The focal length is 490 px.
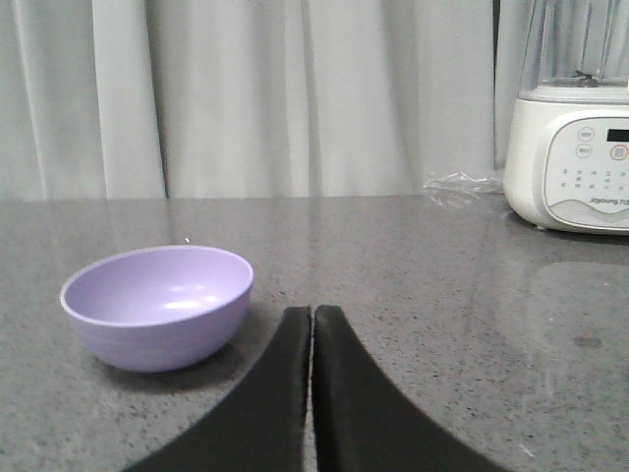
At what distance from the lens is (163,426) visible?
295 mm

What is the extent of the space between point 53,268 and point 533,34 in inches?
26.98

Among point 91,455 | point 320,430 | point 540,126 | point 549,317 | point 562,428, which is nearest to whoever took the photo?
point 320,430

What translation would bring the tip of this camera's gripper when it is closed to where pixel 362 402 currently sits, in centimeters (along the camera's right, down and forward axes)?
(0.7, -0.2, -4.4)

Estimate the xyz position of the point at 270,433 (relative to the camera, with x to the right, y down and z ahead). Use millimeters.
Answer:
(-6, 29, 67)

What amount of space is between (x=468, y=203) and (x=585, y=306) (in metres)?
0.35

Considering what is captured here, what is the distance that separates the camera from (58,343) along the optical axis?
0.38 m

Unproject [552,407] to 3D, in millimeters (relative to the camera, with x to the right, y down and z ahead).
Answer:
(151, 119, 313)

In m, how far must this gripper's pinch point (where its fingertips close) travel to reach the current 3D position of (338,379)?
0.04

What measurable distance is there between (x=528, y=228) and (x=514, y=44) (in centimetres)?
28.8

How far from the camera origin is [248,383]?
82mm

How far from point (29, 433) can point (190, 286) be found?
15.4 cm

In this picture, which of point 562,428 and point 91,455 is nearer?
point 91,455

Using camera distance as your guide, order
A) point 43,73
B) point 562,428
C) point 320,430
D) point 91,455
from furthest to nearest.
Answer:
point 43,73, point 562,428, point 91,455, point 320,430

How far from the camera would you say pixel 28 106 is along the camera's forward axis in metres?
0.76

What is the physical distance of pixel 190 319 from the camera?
0.30m

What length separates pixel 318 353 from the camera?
96 mm

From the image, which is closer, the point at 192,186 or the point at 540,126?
the point at 540,126

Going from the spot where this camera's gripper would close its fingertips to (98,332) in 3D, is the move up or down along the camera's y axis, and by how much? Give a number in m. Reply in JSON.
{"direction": "down", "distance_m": 0.039}

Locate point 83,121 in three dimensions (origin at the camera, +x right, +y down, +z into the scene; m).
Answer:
(-0.360, -0.155, 0.765)

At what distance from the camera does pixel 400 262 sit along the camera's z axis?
54.5 centimetres

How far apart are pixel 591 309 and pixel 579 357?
3.59 inches

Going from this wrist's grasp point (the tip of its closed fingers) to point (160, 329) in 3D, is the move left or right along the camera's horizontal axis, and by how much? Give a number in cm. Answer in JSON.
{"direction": "left", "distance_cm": 9.4}

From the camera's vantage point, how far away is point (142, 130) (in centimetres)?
76.2

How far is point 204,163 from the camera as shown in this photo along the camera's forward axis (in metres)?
0.80

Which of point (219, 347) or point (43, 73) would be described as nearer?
point (219, 347)

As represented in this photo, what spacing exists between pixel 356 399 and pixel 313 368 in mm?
24
